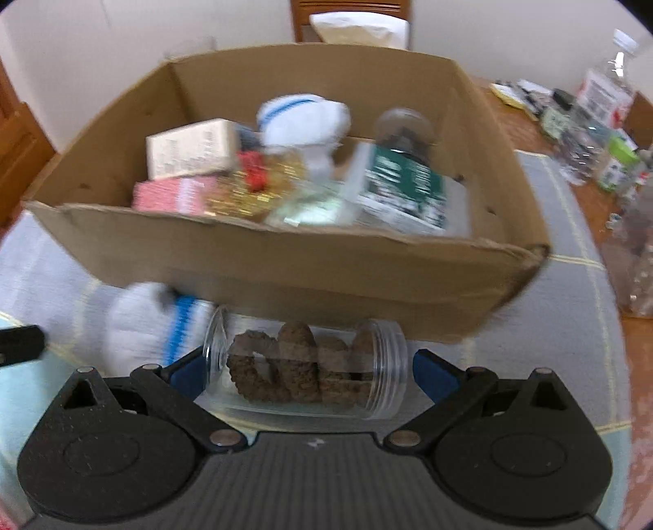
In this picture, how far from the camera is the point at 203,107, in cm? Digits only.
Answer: 28
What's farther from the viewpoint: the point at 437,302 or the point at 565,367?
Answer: point at 565,367
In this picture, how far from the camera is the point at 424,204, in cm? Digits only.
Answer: 17
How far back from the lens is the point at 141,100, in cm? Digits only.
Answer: 21
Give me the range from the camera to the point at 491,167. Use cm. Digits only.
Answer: 14
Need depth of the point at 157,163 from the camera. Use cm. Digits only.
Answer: 22
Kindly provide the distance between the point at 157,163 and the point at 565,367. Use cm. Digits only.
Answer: 37
